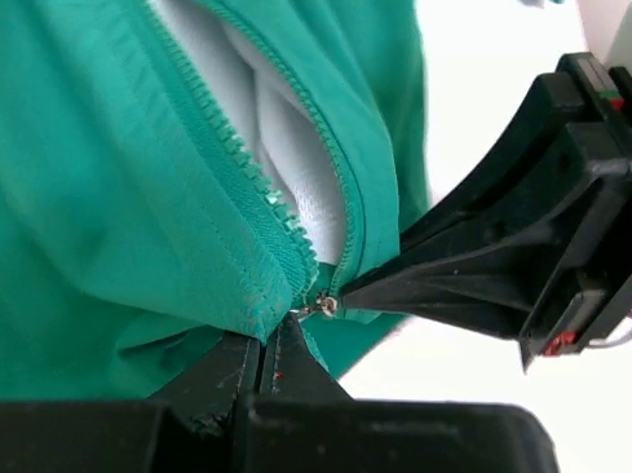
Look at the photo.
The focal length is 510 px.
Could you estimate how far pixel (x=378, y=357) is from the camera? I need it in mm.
312

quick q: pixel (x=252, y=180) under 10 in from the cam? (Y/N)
Y

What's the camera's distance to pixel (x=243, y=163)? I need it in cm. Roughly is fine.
15

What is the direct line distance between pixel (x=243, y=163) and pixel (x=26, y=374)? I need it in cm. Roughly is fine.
11

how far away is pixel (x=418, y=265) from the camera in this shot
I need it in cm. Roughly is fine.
21

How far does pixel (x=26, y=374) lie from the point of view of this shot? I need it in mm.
178

